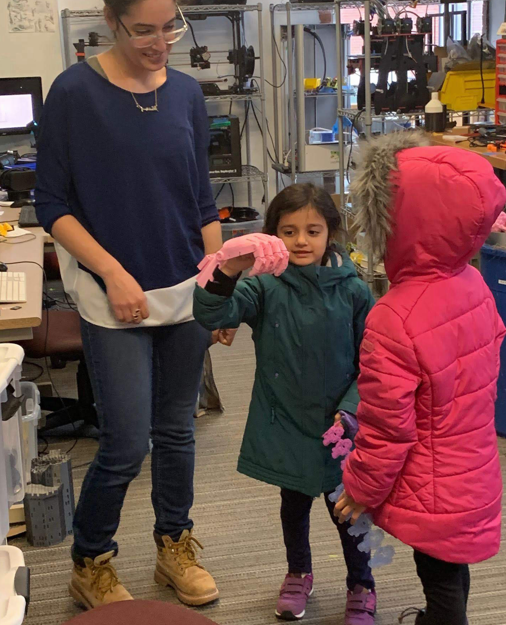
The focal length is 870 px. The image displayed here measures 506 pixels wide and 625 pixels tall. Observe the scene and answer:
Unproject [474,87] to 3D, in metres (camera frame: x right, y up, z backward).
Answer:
(1.14, 1.16, -4.44)

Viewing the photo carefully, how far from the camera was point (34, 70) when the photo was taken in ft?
16.8

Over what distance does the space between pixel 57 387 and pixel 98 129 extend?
2.23 metres

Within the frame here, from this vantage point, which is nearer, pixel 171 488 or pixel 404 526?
pixel 404 526

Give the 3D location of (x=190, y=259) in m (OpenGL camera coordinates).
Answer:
(-0.14, 0.12, -1.96)

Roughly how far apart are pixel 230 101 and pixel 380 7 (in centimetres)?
146

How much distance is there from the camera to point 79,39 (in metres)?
5.29

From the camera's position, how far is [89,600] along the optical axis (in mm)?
2088

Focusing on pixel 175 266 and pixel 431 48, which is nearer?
pixel 175 266

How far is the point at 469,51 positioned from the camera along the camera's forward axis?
14.9 feet

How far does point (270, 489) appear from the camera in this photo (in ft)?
9.31

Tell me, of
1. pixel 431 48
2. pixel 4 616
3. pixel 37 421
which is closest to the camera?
pixel 4 616

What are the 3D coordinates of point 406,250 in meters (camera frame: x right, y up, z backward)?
(0.28, 0.11, -1.55)

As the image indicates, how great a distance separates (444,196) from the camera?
1.49 m

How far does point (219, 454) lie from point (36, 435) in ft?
2.10

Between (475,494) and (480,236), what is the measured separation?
47 centimetres

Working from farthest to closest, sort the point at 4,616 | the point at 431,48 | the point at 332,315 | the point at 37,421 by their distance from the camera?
the point at 431,48 > the point at 37,421 > the point at 332,315 > the point at 4,616

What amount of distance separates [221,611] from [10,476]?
64 cm

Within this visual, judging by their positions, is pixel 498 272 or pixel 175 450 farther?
pixel 498 272

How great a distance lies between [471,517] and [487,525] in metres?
0.05

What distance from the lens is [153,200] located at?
1.85 metres

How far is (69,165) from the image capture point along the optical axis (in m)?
1.83

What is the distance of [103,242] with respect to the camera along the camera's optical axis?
73.2 inches
